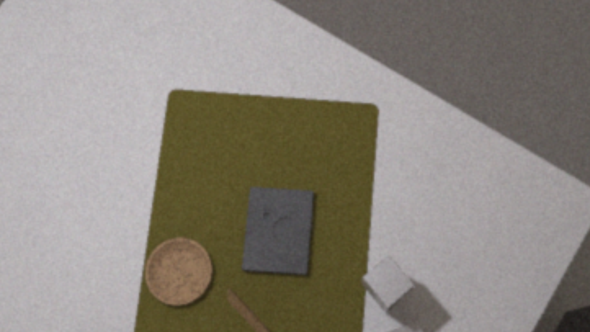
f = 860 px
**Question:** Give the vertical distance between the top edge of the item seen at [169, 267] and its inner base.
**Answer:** roughly 0.4 inches

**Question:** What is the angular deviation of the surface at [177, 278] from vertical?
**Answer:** roughly 90 degrees

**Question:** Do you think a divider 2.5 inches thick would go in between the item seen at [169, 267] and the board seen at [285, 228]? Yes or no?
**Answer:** no

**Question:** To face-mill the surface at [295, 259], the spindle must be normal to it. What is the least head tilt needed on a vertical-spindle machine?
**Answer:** roughly 0 degrees

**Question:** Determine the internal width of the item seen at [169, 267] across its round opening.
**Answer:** roughly 2.9 inches

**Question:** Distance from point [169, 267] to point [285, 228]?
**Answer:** roughly 6.0 inches

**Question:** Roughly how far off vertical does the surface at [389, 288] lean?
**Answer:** roughly 90 degrees

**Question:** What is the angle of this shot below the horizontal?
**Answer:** roughly 76 degrees

